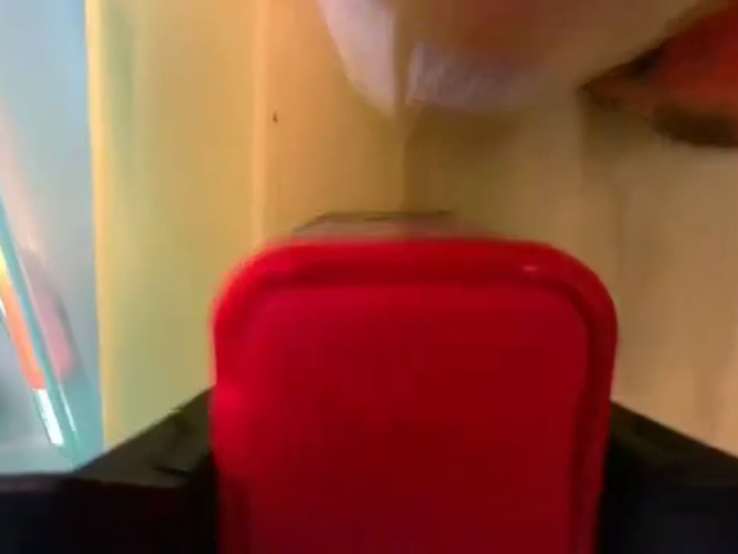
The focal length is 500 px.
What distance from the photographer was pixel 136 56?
5.03 inches

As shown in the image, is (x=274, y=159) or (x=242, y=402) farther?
(x=274, y=159)

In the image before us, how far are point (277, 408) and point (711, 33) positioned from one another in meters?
0.117

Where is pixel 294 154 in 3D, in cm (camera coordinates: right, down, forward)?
(-2.0, -3.3, 13.3)

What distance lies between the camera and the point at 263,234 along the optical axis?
0.137m

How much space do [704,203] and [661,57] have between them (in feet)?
0.136

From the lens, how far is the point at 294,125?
5.18 inches

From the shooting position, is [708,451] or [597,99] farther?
[597,99]

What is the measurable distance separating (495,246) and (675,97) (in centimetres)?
8.6

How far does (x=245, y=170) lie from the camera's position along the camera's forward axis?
134 millimetres

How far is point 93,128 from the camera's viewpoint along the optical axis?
0.131 metres

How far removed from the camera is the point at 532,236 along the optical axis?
0.446ft

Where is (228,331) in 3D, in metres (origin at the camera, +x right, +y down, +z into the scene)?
(-0.017, 0.007, 0.059)

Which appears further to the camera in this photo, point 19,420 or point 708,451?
point 19,420

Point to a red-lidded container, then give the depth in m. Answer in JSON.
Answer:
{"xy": [412, 403], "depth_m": 0.060}

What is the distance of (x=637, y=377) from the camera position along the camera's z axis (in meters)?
0.140

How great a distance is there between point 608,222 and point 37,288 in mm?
160

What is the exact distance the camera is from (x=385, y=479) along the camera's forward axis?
0.061 m
